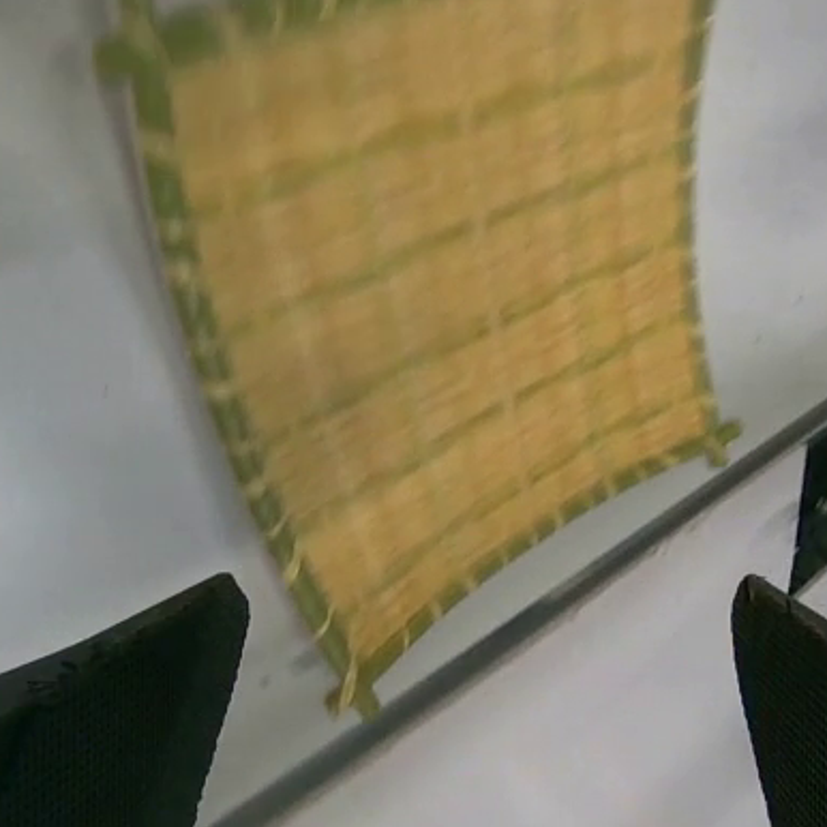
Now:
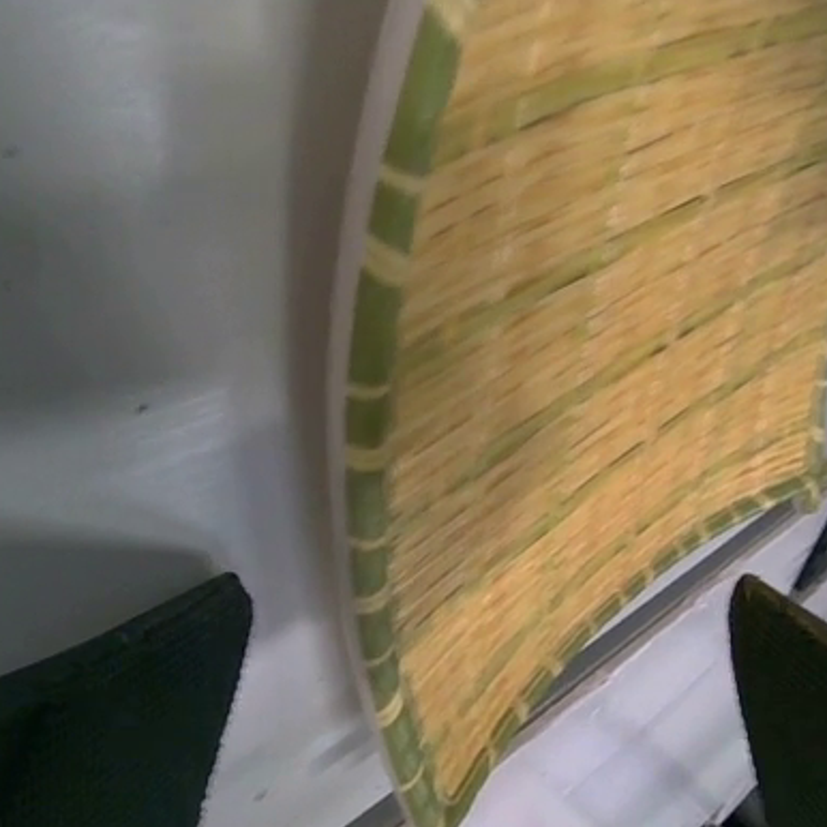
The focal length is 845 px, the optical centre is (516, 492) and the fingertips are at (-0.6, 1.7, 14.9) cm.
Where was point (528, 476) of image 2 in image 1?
[381, 420]
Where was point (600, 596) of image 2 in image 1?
[509, 531]
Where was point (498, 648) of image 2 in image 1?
[399, 553]
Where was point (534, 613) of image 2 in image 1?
[432, 532]
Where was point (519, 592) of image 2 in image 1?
[408, 512]
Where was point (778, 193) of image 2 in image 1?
[563, 212]
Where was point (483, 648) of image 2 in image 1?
[383, 550]
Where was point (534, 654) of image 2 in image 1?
[445, 568]
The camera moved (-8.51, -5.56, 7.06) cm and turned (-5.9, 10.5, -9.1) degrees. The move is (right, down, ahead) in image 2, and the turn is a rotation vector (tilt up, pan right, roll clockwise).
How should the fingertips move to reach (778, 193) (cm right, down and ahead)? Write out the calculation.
In image 1: (563, 212)
Lens distortion: small
Without the rotation = (563, 212) rotated by (5.9, -10.5, 9.1) degrees = (460, 110)
Shift in x = 460 - 778 = -318 px
Pixels from centre = 460 - 516 = -56 px
Depth = (focal length * move right - pixels from centre * move ahead) / shift = (845 * (-8.51) - (-56) * 7.06) / (-318) = (-7190.95 - (-395.36)) / (-318) = -6795.59 / (-318) = 21.4 cm
Right of the camera = (x - centre x) * depth / focal length = (778 - 516) * 21.4 / 845 = 6.6 cm
Down from the camera = (y - centre y) * depth / focal length = (193 - 492) * 21.4 / 845 = -7.6 cm
Offset = (right, down, depth) - fingertips = (6.6, -7.6, 21.4) - (-0.6, 1.7, 14.9) = (7.2, -9.3, 6.5) cm
Would closing now pinch that exact spot? no
